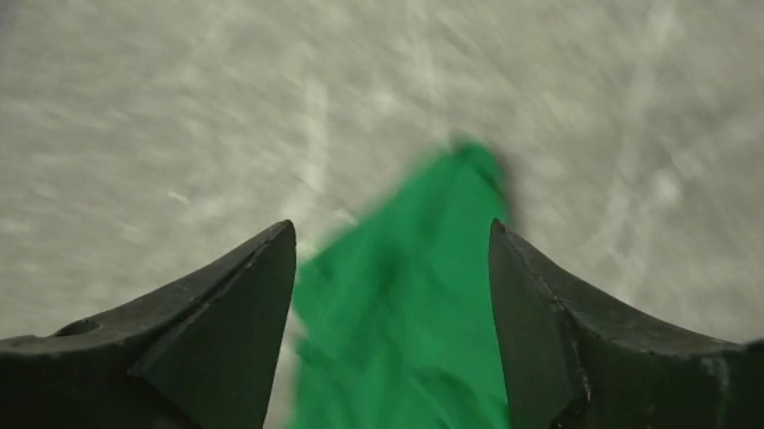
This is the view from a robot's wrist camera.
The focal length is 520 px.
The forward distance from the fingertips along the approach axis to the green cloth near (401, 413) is 2 cm.
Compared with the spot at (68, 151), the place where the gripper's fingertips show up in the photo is lower.
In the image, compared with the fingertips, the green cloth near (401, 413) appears lower.
